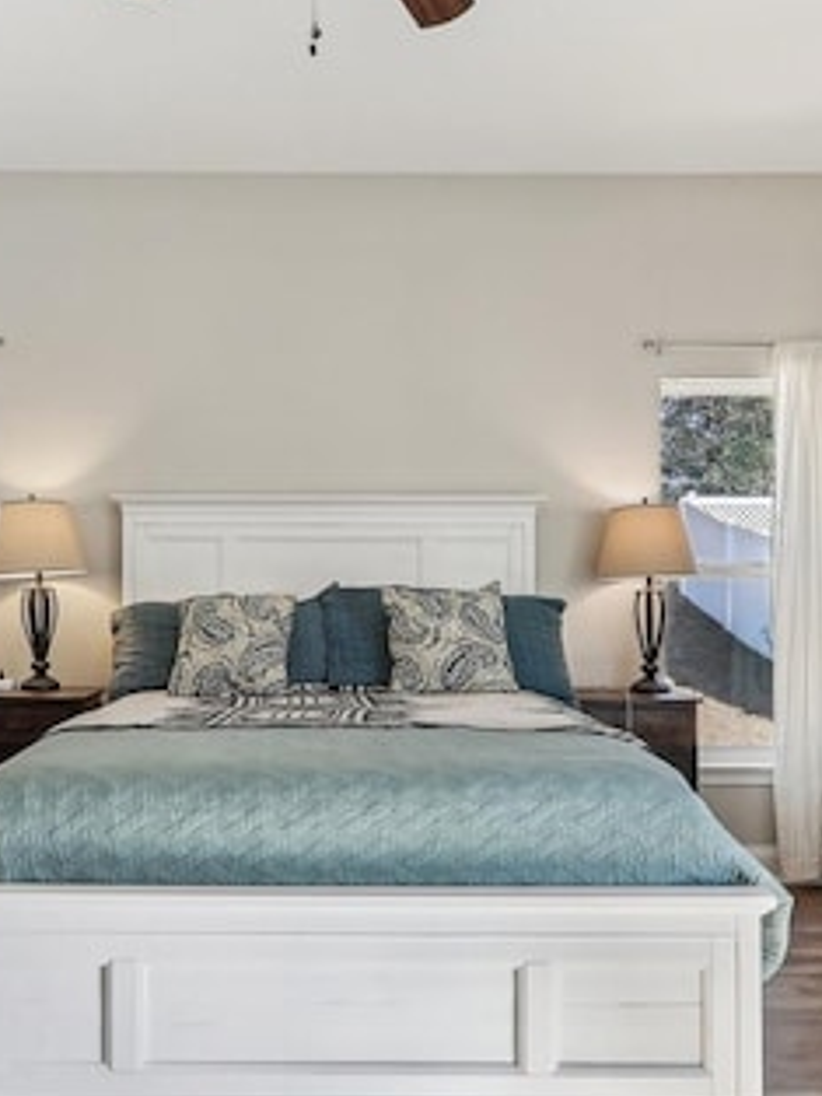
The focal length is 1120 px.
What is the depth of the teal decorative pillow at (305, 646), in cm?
389.9
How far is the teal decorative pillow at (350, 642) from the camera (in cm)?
392.7
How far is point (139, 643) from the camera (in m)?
3.955
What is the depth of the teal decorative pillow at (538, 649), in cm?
394.1
